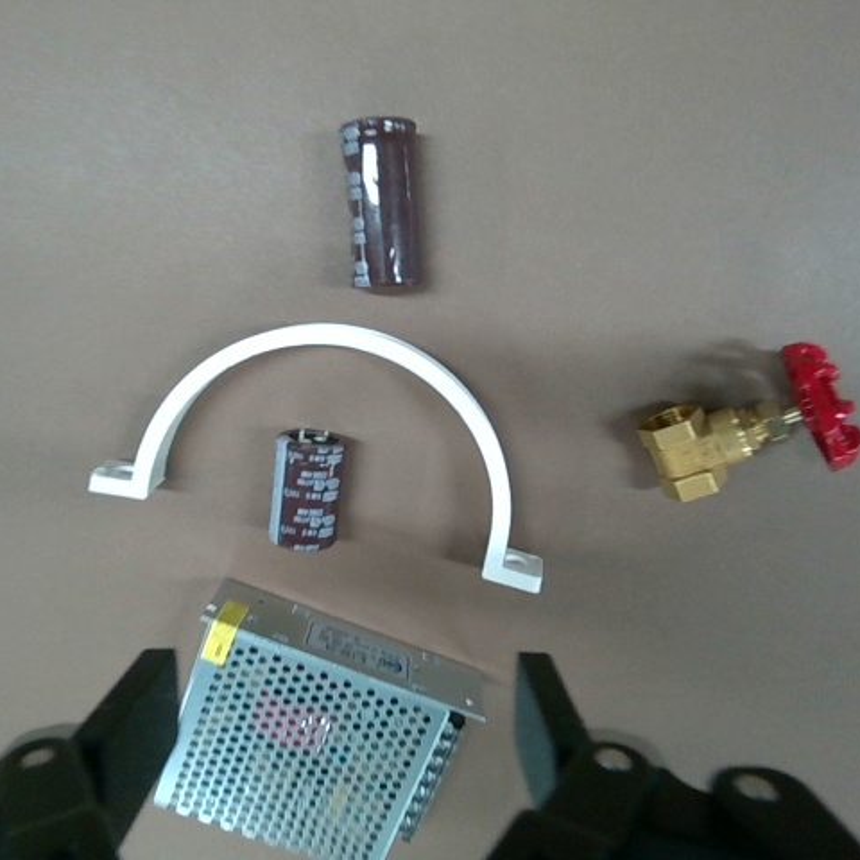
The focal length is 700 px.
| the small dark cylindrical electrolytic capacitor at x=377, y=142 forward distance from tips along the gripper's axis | 10.7 centimetres. |
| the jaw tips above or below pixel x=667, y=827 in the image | Above. |
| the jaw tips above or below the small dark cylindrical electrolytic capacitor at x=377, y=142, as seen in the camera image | Below. |
